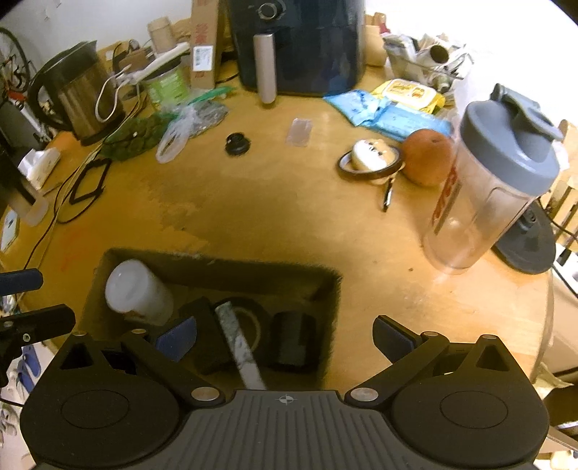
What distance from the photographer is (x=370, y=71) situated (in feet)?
1.71

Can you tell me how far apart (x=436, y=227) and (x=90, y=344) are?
0.28 m

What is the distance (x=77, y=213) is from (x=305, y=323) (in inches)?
17.74

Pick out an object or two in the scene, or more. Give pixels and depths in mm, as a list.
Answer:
- open cardboard box (216, 263): 222 mm
- toy (370, 161): 305 mm
- white-lidded cup (135, 289): 222 mm
- tape roll (249, 314): 243 mm
- grey flat stick (238, 347): 220 mm

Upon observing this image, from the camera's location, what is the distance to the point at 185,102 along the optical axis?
46.7 centimetres

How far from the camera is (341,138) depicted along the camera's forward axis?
0.39 metres

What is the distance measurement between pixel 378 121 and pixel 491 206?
0.26 metres

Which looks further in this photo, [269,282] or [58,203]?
[58,203]

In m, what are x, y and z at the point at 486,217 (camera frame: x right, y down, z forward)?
(0.163, -0.029, 0.176)

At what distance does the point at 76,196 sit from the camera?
1.343 ft

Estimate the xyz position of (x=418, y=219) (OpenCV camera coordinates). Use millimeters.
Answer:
(161, -40, 301)

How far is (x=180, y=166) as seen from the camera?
15.64 inches

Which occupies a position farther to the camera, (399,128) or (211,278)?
(399,128)

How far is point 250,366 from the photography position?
212 millimetres

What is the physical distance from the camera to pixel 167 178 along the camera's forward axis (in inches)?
15.23

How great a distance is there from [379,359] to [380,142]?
25.9 cm

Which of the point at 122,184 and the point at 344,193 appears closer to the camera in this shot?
the point at 344,193

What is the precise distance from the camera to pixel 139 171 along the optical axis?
408mm
